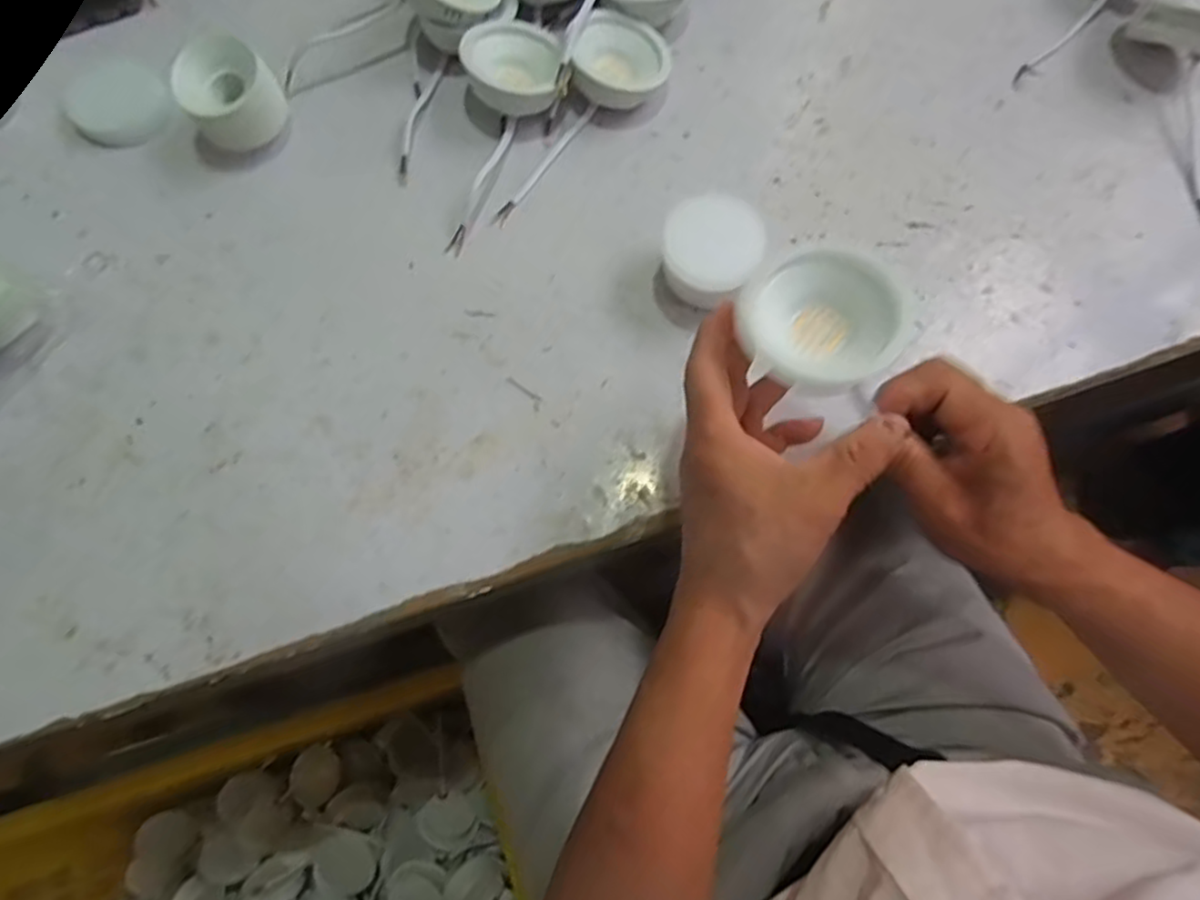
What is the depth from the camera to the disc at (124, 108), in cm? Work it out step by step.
Edges: (62, 102), (172, 102)
Physical size across the line of sight ≈ 7.5 cm
Size in pixels = 172 − 62 = 110 px
Focal length ≈ 690 px
Distance from the camera = focal length × physical size ÷ size in pixels = 690 × 7.5 ÷ 110 = 47.0 cm
